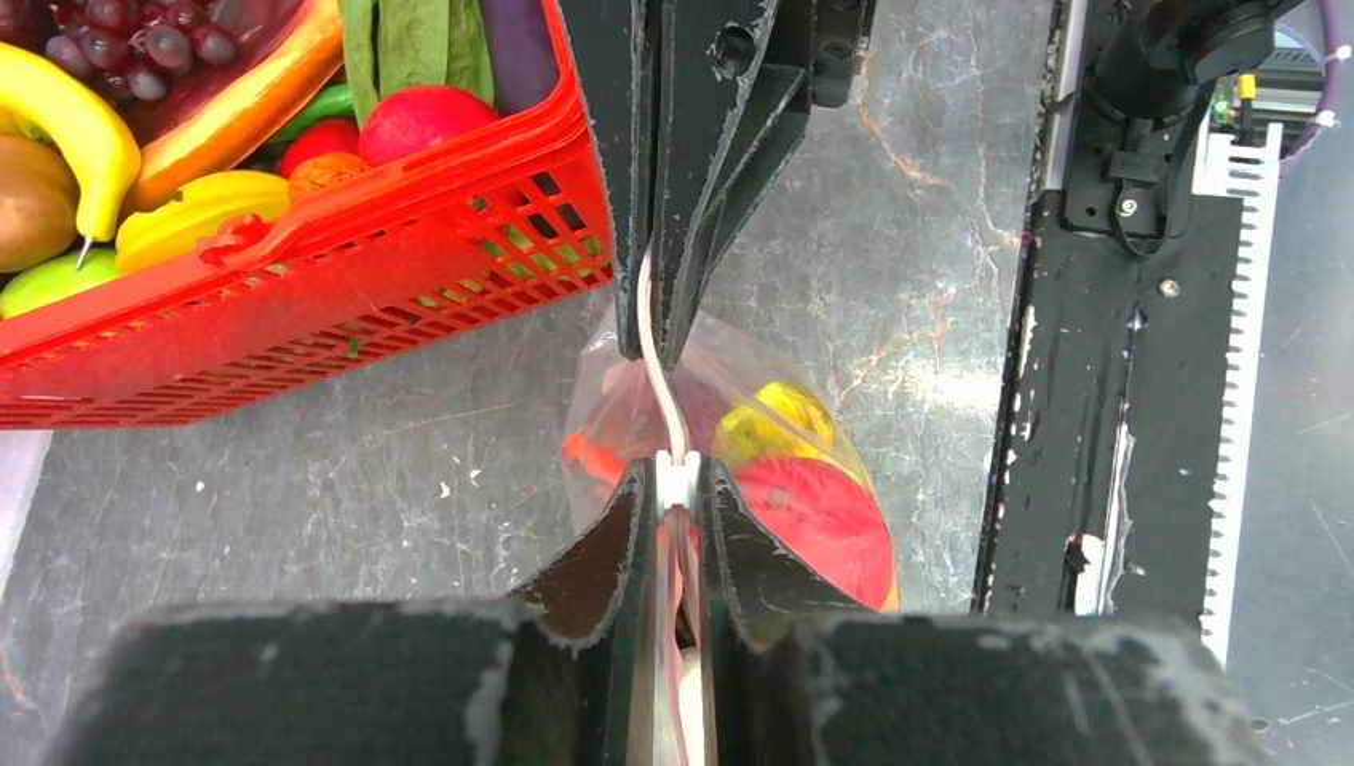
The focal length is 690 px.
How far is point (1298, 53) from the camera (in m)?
0.415
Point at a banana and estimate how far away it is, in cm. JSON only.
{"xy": [43, 94], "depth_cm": 35.5}
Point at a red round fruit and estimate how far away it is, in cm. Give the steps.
Pixel: (425, 115)
Edge pixels: (361, 139), (474, 96)
Span in pixels = √((474 - 361)² + (139 - 96)²) = 121 px
True span ≈ 5.6 cm
Depth = focal length · true span / span in pixels = 690 · 5.6 / 121 = 31.9 cm
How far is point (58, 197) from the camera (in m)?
0.354
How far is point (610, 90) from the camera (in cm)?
13.7
